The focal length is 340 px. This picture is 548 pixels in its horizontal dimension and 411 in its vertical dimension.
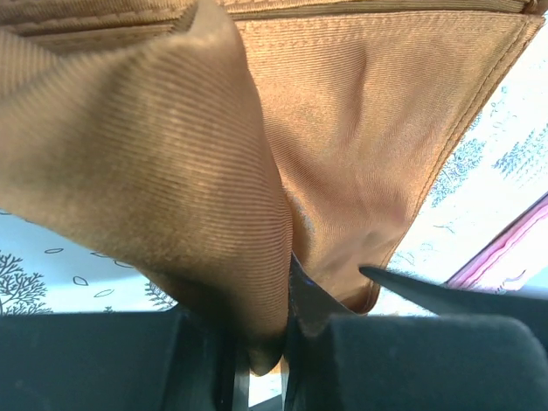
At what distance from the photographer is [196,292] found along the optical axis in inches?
3.00

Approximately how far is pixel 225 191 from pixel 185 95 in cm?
1.8

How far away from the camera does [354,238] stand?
0.595ft

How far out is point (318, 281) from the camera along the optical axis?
0.662 feet

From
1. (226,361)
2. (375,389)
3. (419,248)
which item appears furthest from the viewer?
(419,248)

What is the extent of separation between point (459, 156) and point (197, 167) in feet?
0.57

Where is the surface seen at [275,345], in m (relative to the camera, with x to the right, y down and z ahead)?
(0.000, 0.039, 0.094)

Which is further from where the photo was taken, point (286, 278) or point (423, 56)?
point (423, 56)

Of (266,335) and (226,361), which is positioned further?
(266,335)

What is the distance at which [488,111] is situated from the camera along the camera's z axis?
170mm

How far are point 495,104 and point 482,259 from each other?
0.23m

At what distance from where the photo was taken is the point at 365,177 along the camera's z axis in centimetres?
15.4

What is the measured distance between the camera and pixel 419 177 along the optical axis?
178 mm

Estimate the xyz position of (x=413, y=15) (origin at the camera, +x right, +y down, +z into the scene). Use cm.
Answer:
(4.4, -6.0, 10.9)

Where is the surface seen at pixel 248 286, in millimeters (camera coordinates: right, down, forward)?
(-6, 18, 76)

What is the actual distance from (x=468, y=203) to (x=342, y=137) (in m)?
0.16

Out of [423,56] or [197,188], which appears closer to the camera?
[197,188]

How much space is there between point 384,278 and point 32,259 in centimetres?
14.8

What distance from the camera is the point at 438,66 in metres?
0.13

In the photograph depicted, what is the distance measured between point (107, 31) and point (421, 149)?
0.456 feet

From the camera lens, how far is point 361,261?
0.21m

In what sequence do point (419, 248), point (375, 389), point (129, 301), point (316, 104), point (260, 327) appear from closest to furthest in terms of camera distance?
point (375, 389)
point (260, 327)
point (316, 104)
point (129, 301)
point (419, 248)

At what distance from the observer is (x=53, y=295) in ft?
0.38
